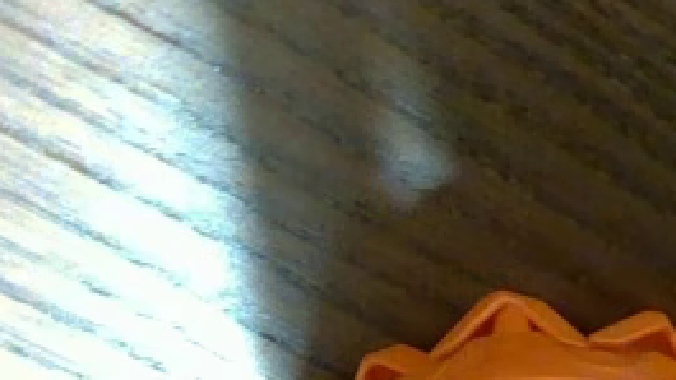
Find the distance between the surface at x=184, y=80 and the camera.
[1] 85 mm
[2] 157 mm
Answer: 1
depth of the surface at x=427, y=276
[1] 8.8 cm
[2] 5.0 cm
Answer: 1
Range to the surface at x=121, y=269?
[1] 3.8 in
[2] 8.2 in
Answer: 1
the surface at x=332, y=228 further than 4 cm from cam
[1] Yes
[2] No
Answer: 1
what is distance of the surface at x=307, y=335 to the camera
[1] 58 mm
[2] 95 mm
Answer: 2
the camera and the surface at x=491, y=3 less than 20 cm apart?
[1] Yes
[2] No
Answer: 1
